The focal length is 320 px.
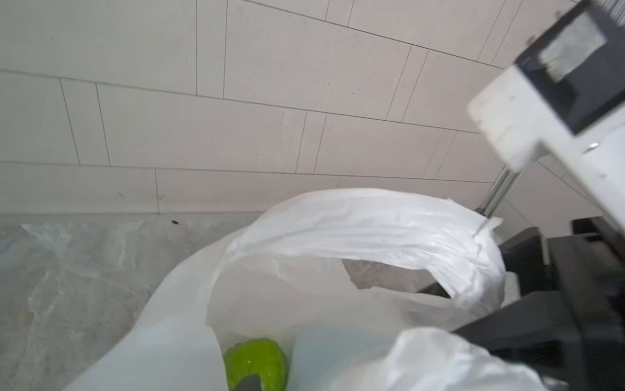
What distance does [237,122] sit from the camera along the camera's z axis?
1.788 ft

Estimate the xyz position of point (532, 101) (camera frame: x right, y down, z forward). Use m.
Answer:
(0.070, -0.028, 0.094)

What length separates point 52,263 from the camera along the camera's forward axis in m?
0.46

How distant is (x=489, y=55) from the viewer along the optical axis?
22.98 inches

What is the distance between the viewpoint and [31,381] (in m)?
0.35

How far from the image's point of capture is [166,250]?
51.4 centimetres

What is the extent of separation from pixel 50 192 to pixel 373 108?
535 millimetres

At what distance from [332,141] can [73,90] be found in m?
0.38

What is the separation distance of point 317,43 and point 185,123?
23.6cm

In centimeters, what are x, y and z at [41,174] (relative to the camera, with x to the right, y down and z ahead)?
(-39.3, -2.9, 51.9)

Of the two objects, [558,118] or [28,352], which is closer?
[558,118]

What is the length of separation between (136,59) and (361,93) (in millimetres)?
338

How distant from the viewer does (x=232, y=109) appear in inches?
20.88

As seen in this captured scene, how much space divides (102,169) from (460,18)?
0.63 metres

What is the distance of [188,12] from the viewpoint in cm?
44.3

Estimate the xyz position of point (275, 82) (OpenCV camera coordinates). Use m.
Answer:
(-0.056, -0.167, 0.521)

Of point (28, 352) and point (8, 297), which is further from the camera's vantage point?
point (8, 297)

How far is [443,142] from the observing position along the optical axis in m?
0.68

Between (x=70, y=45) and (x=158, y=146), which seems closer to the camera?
(x=70, y=45)

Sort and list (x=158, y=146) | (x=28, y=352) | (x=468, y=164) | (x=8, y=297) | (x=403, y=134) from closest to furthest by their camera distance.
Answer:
(x=28, y=352)
(x=8, y=297)
(x=158, y=146)
(x=403, y=134)
(x=468, y=164)

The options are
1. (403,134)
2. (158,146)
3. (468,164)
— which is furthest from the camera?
(468,164)

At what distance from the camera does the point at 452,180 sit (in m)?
0.76

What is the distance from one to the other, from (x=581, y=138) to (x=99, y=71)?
0.53 m
